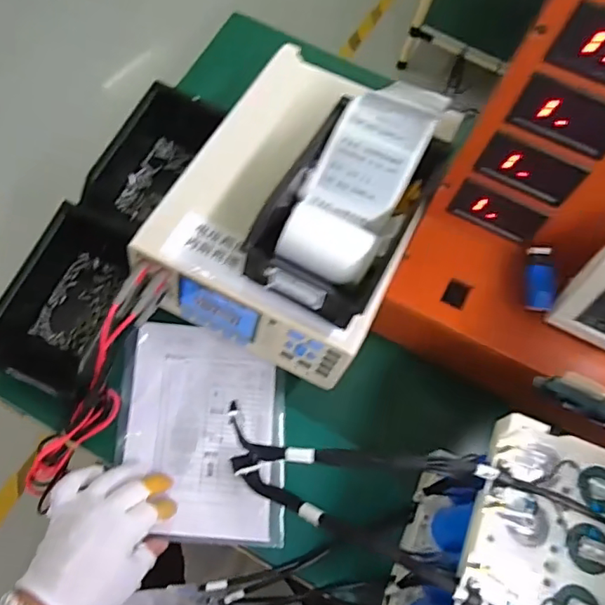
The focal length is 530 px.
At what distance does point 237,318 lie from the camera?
0.47 metres

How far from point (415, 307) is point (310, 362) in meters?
0.11

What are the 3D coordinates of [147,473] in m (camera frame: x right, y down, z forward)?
(-0.147, 0.161, 0.469)

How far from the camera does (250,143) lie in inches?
20.90

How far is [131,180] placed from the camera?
61.4cm

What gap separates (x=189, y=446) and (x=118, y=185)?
1.059 ft

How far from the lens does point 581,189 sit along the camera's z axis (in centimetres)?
47.9

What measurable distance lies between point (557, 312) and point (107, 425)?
1.391 ft

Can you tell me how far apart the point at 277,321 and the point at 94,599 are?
10.38 inches

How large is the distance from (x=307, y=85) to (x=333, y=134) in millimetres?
152

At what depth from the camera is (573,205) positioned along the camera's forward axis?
1.601 feet

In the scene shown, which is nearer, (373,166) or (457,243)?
(373,166)

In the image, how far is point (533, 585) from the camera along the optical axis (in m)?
0.36

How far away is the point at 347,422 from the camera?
54.9cm

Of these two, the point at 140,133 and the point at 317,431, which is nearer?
the point at 317,431

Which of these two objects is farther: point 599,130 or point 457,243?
point 457,243

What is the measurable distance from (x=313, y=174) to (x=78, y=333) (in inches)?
11.27

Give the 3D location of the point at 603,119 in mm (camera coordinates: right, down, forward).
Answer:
(214, -130, 439)

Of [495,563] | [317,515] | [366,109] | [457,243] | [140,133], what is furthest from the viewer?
[140,133]

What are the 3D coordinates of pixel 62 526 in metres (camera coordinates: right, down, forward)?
(-0.198, 0.183, 0.394)

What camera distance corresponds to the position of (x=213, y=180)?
49.7 cm

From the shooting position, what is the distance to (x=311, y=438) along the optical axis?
54.3cm

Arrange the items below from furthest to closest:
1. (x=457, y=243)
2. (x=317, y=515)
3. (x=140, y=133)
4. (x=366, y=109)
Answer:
(x=140, y=133) → (x=457, y=243) → (x=366, y=109) → (x=317, y=515)
